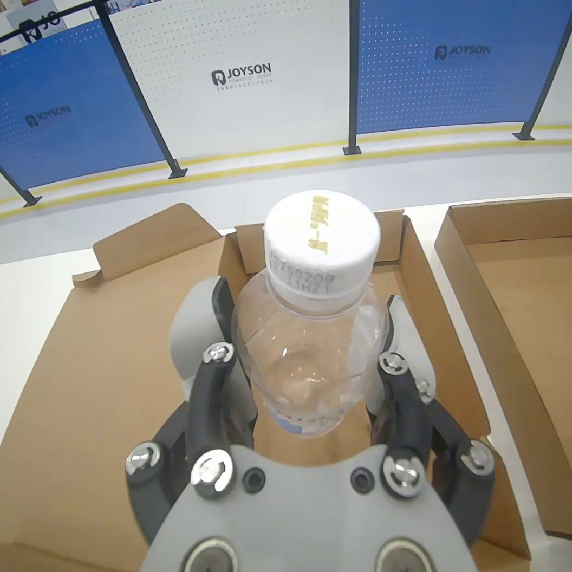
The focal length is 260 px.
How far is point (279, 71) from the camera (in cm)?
168.0
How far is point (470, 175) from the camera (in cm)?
175.1
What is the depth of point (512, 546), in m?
0.143
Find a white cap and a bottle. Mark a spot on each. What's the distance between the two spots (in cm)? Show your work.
White cap: at (321, 237), depth ≈ 7.7 cm
Bottle: at (309, 324), depth ≈ 9.4 cm
Gap across the image ≈ 2.8 cm
Depth gap = 9.4 - 7.7 = 1.7 cm
Total distance = √(gap across the image² + depth gap²) = √(2.8² + 1.7²) = 3.3 cm
